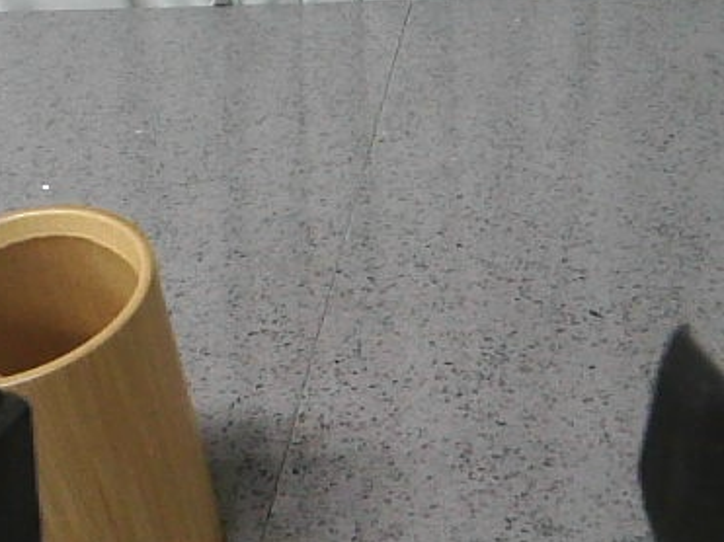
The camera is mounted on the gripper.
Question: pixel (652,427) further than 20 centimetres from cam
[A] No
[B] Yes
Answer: A

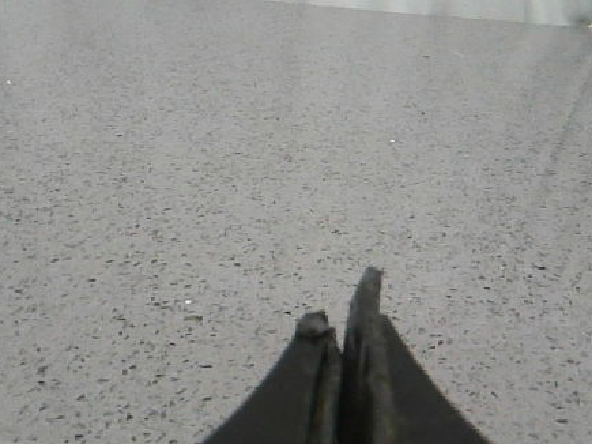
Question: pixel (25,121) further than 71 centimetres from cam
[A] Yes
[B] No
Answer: B

